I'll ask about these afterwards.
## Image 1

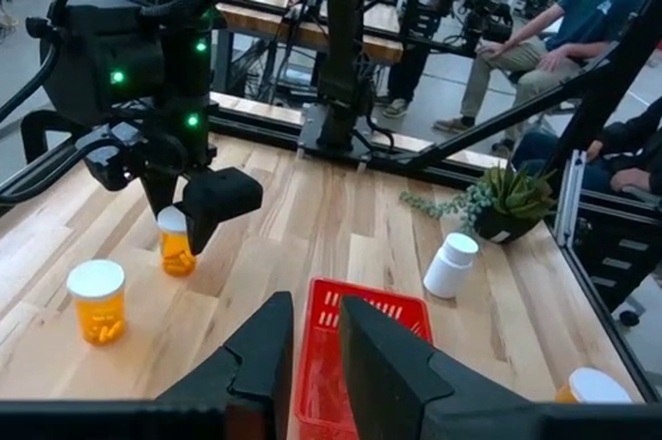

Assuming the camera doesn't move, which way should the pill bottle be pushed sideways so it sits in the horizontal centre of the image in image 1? Right
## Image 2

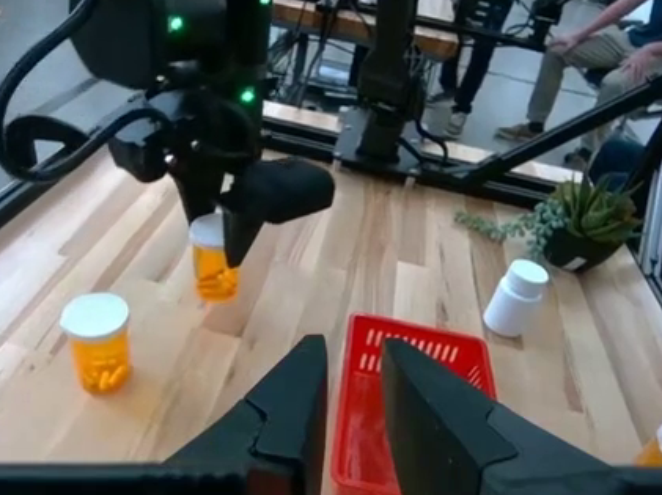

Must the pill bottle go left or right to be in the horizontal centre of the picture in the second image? Right
